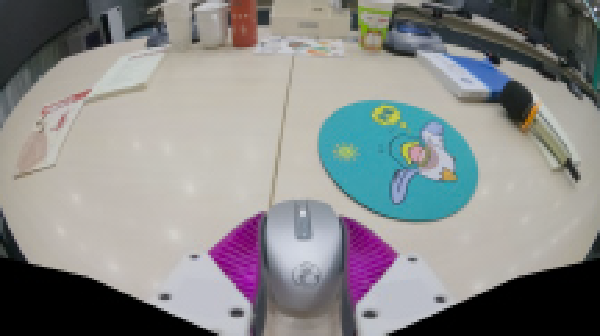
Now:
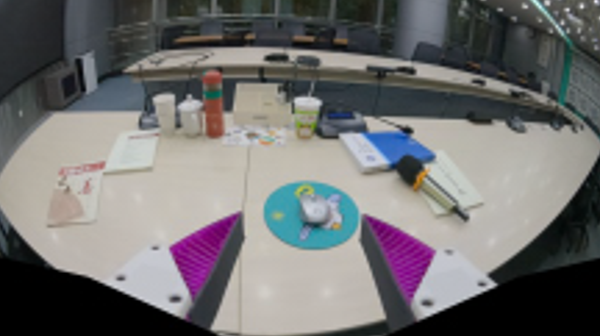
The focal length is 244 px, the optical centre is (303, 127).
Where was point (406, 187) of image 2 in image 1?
[513, 126]
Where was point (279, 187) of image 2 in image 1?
[343, 106]
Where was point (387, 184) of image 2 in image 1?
[491, 118]
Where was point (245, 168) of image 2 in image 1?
[287, 79]
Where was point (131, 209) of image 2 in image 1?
[99, 143]
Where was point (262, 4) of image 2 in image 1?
out of view
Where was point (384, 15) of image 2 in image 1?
out of view
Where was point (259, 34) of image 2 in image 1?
out of view
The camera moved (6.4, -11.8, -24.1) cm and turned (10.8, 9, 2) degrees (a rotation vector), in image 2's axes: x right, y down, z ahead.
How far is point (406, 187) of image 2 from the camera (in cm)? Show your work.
In image 1: (513, 126)
Lens distortion: too large to triangulate
Estimated depth ≈ 64.1 cm
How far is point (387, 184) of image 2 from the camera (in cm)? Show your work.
In image 1: (491, 118)
Lens distortion: too large to triangulate
Estimated depth ≈ 64.8 cm
